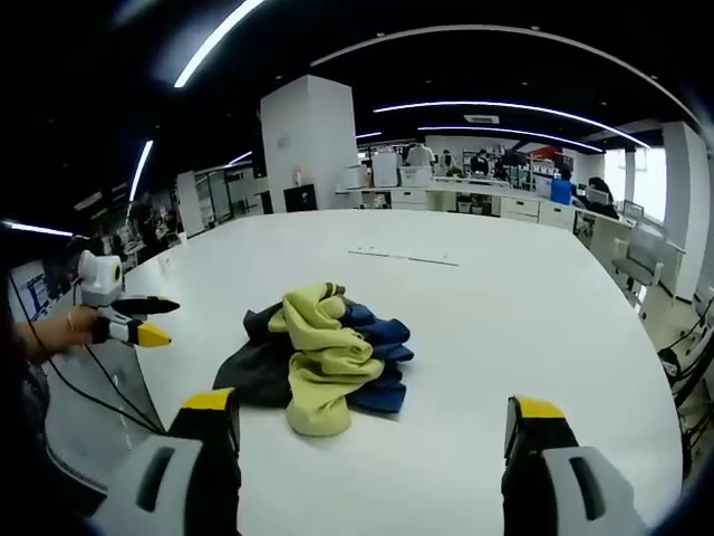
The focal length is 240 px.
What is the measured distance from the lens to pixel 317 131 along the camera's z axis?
235.8cm

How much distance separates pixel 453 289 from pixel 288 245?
0.574 metres

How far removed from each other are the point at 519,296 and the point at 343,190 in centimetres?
261.0

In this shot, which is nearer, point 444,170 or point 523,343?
point 523,343

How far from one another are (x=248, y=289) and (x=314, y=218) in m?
0.770

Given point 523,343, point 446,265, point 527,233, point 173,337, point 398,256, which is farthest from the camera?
point 527,233

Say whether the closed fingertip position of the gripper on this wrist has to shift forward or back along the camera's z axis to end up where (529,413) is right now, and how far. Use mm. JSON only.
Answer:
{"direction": "back", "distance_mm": 58}

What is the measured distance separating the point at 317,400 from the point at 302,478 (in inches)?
3.16

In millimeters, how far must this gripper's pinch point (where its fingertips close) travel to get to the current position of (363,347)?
108

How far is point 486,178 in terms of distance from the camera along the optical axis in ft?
14.312

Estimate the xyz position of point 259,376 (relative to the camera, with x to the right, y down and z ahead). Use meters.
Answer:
(-0.124, 0.102, 0.235)

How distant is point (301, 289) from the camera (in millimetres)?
243

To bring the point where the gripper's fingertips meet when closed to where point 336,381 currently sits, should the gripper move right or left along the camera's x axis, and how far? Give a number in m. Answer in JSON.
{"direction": "left", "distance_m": 0.043}

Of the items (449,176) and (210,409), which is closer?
(210,409)

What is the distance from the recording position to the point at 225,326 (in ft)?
1.197

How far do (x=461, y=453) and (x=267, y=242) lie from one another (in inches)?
34.88

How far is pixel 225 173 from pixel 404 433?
6.935 meters

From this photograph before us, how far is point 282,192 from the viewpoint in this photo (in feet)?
9.273

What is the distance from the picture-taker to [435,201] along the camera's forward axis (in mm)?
2502

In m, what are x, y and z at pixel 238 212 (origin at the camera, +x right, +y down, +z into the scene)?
(-3.428, -1.961, 5.326)

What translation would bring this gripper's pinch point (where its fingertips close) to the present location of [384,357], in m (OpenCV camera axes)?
(0.006, 0.020, 0.116)

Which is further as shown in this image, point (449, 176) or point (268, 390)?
point (449, 176)

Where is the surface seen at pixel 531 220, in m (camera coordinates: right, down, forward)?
(1.581, -0.644, 1.821)

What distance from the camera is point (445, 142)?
5223mm

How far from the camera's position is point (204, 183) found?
4.551 meters

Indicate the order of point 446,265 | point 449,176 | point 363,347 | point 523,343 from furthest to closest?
point 449,176 > point 446,265 > point 523,343 > point 363,347

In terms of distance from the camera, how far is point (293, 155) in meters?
2.541
